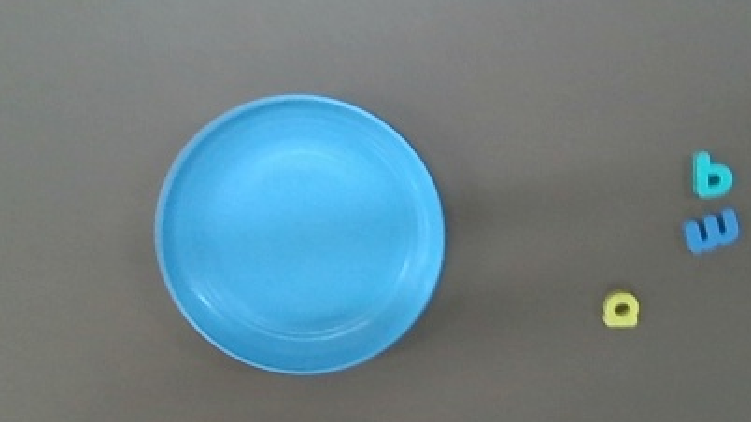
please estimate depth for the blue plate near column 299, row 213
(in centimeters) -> 51.3
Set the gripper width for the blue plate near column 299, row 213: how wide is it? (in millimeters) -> 198
